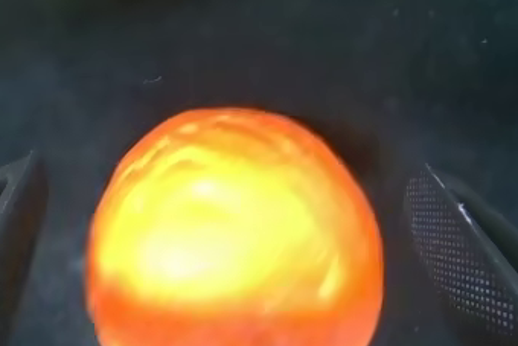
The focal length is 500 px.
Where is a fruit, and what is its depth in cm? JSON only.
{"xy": [233, 247], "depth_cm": 9.8}
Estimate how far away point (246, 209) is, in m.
0.10
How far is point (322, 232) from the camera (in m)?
0.10
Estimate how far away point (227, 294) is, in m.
0.10
